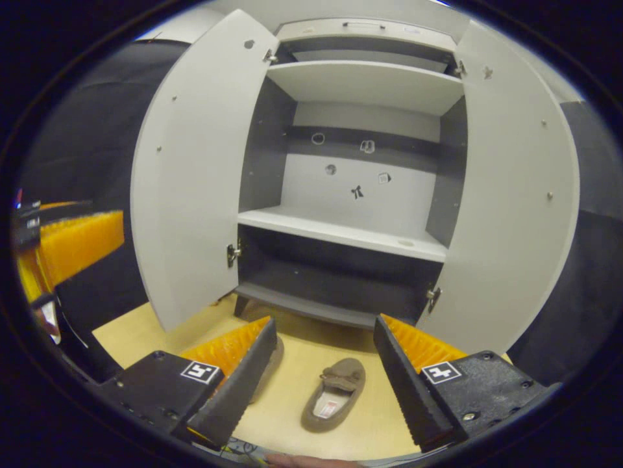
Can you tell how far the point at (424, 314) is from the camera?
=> 36.3 cm
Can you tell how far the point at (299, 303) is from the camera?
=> 44.7 cm
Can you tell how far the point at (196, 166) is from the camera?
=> 29.9 cm
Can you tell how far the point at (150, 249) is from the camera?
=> 24.1 cm
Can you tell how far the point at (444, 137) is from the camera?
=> 45.6 cm
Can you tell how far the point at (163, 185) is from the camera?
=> 24.2 cm
